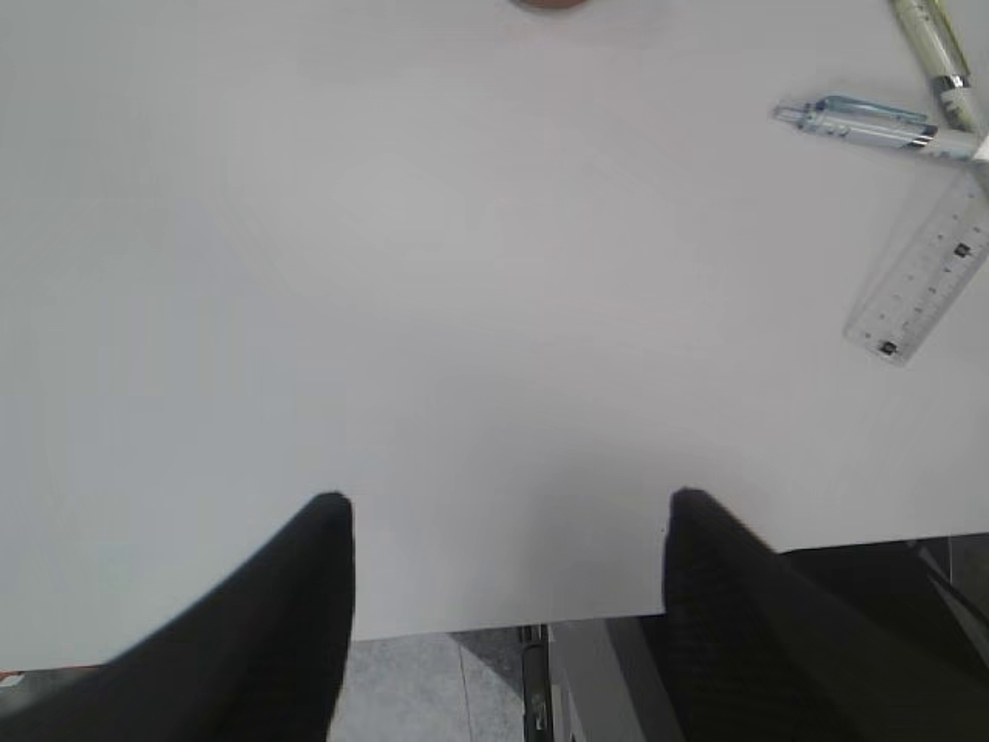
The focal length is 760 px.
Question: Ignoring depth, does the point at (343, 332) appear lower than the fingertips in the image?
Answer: no

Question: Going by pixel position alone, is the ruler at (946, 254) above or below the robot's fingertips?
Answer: above

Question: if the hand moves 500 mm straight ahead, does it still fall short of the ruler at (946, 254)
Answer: no

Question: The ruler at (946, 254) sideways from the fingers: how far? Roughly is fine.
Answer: 0.19 m right

